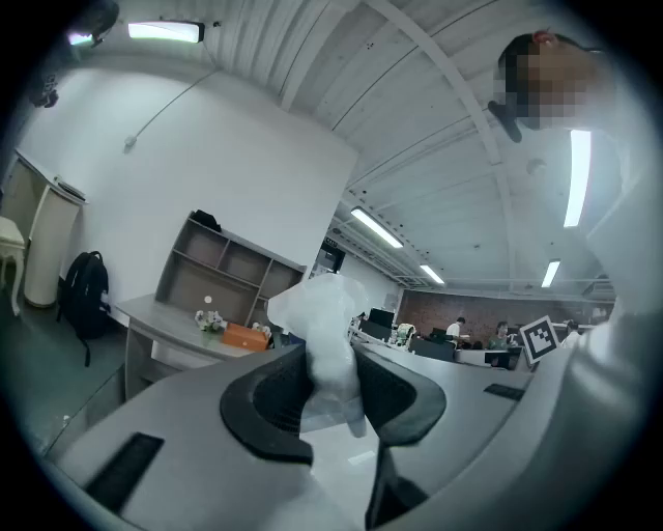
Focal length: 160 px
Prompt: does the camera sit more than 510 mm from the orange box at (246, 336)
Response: Yep.

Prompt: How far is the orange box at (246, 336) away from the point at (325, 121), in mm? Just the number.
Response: 2163

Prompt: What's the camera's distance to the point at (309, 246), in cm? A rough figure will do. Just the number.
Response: 130

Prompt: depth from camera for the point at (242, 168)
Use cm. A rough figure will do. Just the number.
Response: 101

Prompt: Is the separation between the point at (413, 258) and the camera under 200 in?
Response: Yep.

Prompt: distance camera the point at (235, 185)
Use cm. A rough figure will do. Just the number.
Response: 99

